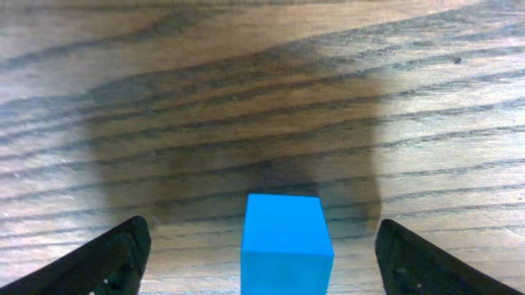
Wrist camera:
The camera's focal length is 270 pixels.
1. The gripper tips — how far from the small blue cube?
~1.1 inches
